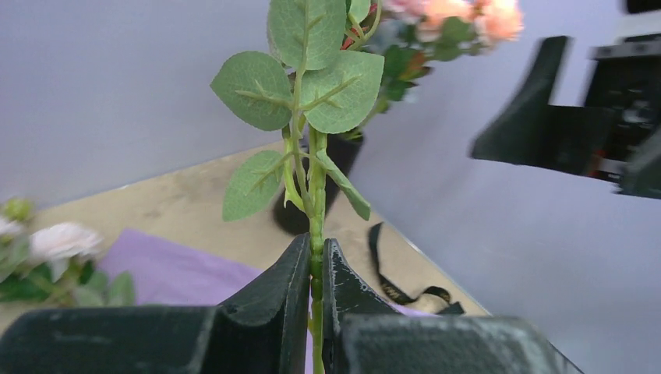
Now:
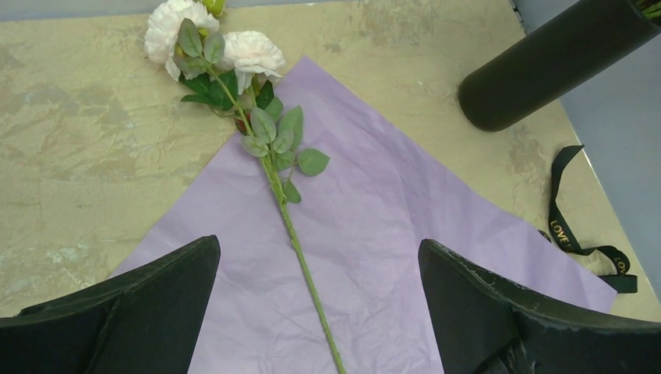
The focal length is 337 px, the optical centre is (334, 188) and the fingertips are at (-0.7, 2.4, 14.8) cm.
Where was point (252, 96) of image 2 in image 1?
[72, 278]
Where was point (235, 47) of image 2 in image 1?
[42, 241]
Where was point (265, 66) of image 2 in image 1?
[79, 249]
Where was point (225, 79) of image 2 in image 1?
[40, 272]
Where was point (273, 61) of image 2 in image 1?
[88, 242]
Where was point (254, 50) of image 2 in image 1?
[63, 239]
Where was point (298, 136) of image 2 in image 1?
[131, 296]
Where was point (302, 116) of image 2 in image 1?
[132, 278]
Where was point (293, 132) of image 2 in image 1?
[123, 295]
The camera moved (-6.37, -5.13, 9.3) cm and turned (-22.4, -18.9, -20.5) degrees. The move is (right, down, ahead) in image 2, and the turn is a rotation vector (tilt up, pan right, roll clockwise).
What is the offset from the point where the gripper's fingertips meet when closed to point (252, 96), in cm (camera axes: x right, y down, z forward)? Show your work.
In image 1: (72, 278)
Lens distortion: small, but there's too little parallax to triangulate reliably
Estimated depth: about 35.4 cm
Right of the camera = (x - centre x) * depth / focal length = (252 - 334) * 35.4 / 337 = -8.6 cm
Down from the camera = (y - centre y) * depth / focal length = (96 - 188) * 35.4 / 337 = -9.7 cm
From the fingertips = (right, down, depth) - fingertips = (-8.6, -9.7, 35.4) - (-0.7, 2.4, 14.8) = (-7.9, -12.1, 20.6) cm
Between the fingers? no
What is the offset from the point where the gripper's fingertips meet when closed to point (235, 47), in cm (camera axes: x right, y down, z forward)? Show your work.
In image 1: (42, 241)
Lens distortion: small, but there's too little parallax to triangulate reliably
Estimated depth: about 32.9 cm
Right of the camera: about -9.8 cm
Down from the camera: about -13.9 cm
From the fingertips = (right, down, depth) - fingertips = (-9.8, -13.9, 32.9) - (-0.7, 2.4, 14.8) = (-9.1, -16.3, 18.1) cm
Between the fingers? no
